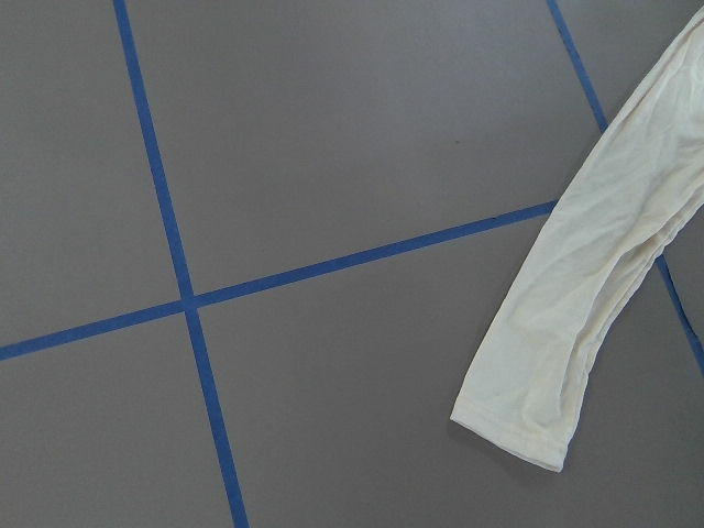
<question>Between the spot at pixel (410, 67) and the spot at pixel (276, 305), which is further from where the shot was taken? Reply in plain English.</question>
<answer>Probably the spot at pixel (410, 67).</answer>
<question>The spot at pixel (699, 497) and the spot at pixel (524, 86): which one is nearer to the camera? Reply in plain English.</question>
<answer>The spot at pixel (699, 497).</answer>
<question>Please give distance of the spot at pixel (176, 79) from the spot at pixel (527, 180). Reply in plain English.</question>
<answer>Roughly 0.320 m.</answer>
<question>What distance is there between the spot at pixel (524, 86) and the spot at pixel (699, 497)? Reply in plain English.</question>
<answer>It comes to 0.380 m.</answer>
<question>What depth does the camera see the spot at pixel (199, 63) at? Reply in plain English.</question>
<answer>Roughly 0.448 m from the viewpoint.</answer>
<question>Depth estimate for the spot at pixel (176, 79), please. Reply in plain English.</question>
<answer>It's about 0.443 m away.</answer>
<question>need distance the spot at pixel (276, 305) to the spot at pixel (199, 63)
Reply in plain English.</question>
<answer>Best guess: 0.225 m.</answer>
